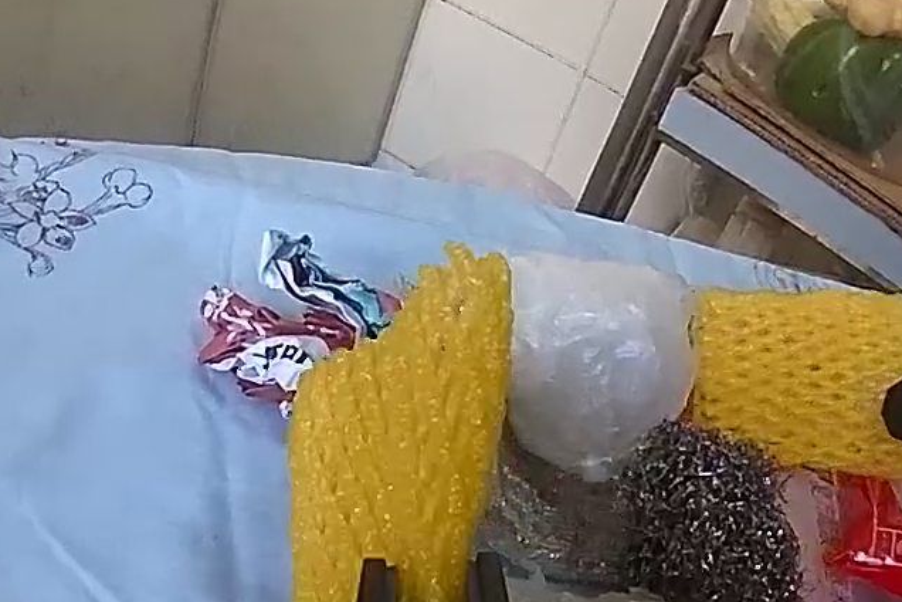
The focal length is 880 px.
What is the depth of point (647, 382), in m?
0.22
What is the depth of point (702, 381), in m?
0.25
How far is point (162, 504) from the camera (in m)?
0.23
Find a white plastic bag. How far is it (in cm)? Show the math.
Pixel: (600, 332)
Edge pixels: (600, 480), (602, 262)
Apparent span = √((602 − 600)² + (480 − 262)²) = 218 px
Actual span ≈ 5.7 cm
Distance from the camera = focal length × actual span / apparent span = 880 × 5.7 / 218 = 23.0 cm
